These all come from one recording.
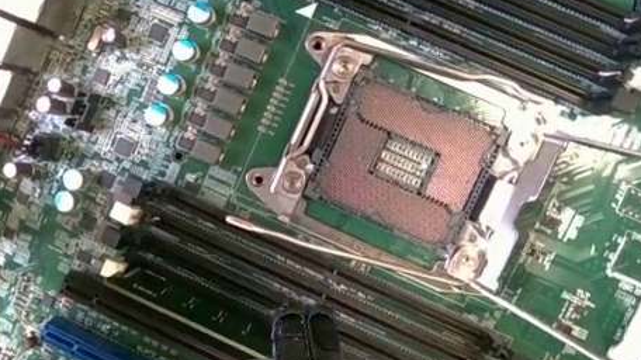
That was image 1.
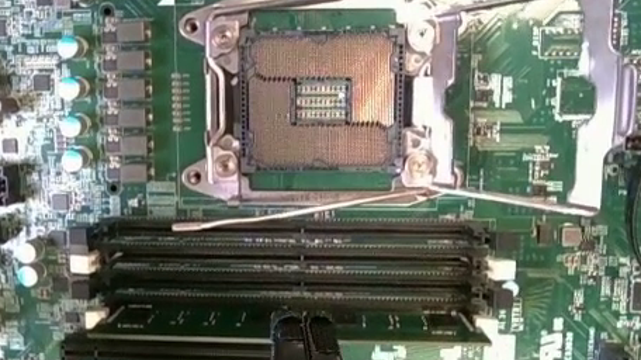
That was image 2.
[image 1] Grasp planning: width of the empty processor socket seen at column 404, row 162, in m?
Somewhere near 0.058 m.
